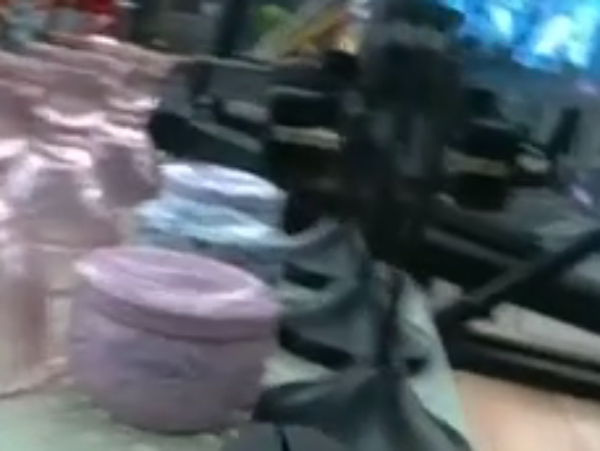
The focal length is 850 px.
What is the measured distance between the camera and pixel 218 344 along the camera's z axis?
0.229 metres

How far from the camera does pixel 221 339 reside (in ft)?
0.751

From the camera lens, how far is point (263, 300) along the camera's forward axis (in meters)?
0.247

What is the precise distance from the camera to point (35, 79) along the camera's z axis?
0.244 meters

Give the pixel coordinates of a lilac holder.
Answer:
(174, 331)

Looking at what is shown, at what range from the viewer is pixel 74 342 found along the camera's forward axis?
25.1 cm

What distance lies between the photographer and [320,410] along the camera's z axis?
0.252m

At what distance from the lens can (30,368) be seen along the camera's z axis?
0.245 m

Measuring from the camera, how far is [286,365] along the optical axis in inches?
12.09
